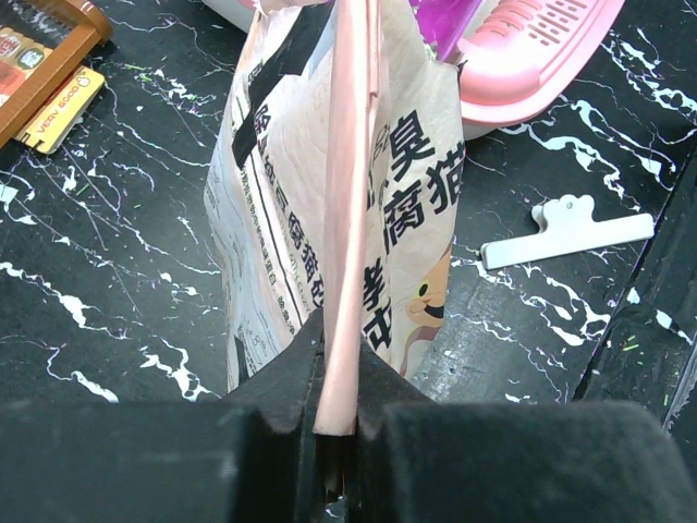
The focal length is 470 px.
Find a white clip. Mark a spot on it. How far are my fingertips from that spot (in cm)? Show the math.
Where the fingertips would meet: at (332, 322), depth ≈ 14.9 cm
White clip: at (567, 231), depth ≈ 37.5 cm
Forward = object depth − fingertip depth = 37.5 − 14.9 = 22.6 cm
Right of the fingertips ≈ 18.5 cm
Down from the fingertips ≈ -4.5 cm
Distance = √(forward² + right² + down²) = √(22.6² + 18.5² + (-4.5)²) = 29.6 cm
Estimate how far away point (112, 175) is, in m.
0.370
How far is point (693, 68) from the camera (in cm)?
44.2
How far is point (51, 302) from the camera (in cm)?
34.1
